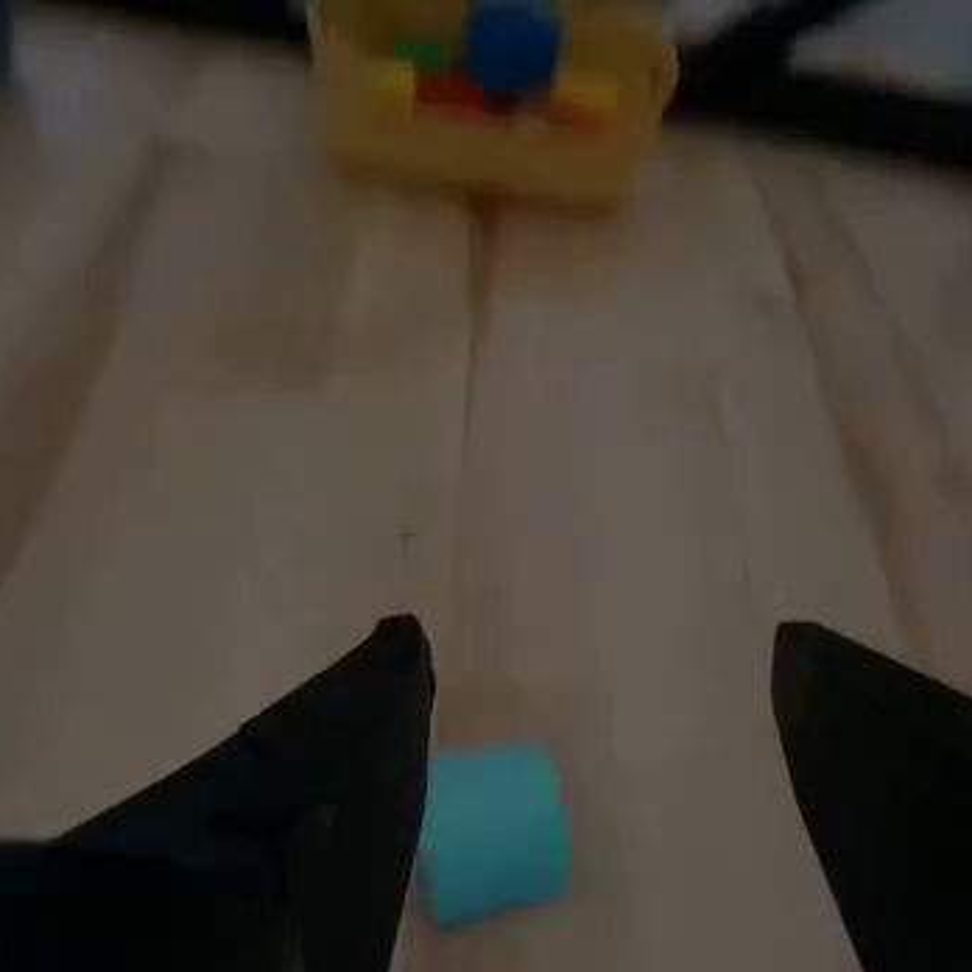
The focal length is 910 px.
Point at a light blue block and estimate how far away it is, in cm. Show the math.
Pixel: (492, 819)
Opposite edges: (481, 749), (504, 910)
Size in the image = sqrt((504 - 481)^2 + (910 - 749)^2) = 163 px
Actual size: about 3.3 cm
Distance from the camera = focal length * actual size / size in the image = 910 * 3.3 / 163 = 18.4 cm
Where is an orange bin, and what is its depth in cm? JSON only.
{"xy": [512, 155], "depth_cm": 37.5}
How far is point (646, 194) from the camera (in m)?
0.428
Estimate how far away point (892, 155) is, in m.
0.513
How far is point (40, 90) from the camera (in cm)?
38.9
